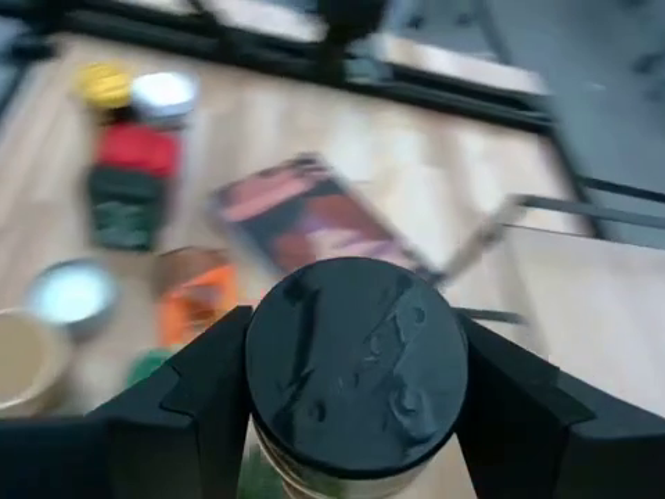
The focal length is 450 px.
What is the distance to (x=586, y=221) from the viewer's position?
63.3 centimetres

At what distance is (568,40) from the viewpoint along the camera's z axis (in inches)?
111.61

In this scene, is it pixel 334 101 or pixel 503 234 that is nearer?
pixel 503 234

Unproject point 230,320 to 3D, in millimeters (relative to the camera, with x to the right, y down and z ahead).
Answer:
(-22, 15, 95)

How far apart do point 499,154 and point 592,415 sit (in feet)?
2.153

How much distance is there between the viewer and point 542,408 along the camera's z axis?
0.066 m

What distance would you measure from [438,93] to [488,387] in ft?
2.192

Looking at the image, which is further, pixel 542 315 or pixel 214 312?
pixel 214 312

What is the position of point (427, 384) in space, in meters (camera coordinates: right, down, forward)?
(0.018, 0.026, 0.088)

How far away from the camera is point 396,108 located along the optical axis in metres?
0.654

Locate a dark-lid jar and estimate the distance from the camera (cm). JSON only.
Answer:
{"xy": [356, 363], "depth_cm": 9.1}

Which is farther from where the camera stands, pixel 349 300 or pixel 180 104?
pixel 180 104

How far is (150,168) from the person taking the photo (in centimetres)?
36.7

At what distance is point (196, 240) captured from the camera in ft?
1.428

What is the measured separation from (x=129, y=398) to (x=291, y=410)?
33 millimetres

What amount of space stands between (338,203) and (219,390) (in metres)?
0.451

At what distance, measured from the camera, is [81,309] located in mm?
338

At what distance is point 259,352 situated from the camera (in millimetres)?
90
